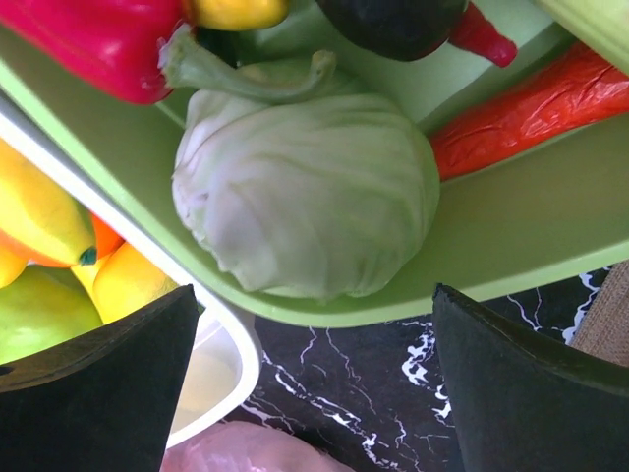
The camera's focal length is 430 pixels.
Should the jaws be shifted right to match up with the green tray at x=620, y=191? Answer: yes
Check whether the pale green round toy cabbage sits less than 8.8 cm away from the jaw tips. Answer: yes
How far must the end effector move forward until its tips are level with the green tray at x=620, y=191, in centimeters? Reply in plain English. Answer: Looks like 2.7 cm.
